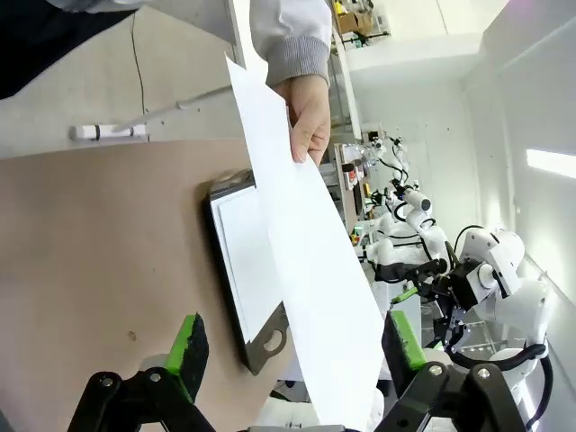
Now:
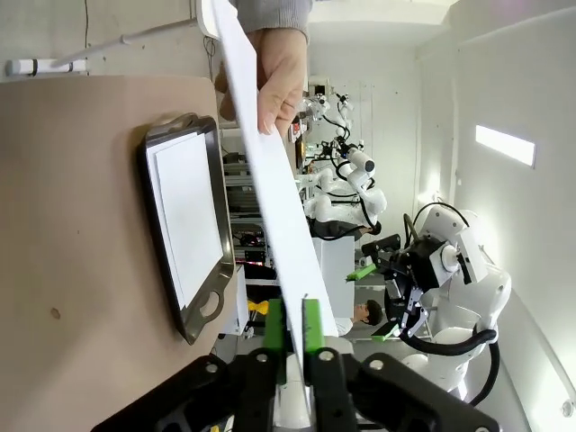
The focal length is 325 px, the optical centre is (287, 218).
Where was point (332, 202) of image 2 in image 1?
[395, 245]
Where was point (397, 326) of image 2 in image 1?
[440, 343]
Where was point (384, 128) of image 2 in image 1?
[441, 166]
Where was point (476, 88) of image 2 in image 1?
[521, 112]
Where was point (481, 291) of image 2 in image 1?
[524, 306]
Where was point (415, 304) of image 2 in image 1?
[458, 323]
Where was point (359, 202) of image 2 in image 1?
[421, 243]
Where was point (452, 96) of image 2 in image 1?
[500, 124]
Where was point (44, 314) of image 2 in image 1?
[123, 335]
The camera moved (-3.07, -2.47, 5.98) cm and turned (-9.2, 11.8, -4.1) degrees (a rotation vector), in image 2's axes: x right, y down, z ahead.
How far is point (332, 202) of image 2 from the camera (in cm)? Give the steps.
In image 1: (395, 245)
Lens distortion: small
Without the rotation = (395, 245) rotated by (9.2, -11.8, 4.1) degrees = (324, 198)
Disparity in x = 324 − 332 = -8 px, too small to triangulate
Depth by eye ≈ 237.7 cm
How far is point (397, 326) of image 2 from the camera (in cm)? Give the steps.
In image 1: (440, 343)
Lens distortion: too large to triangulate
Depth by eye ≈ 41.9 cm
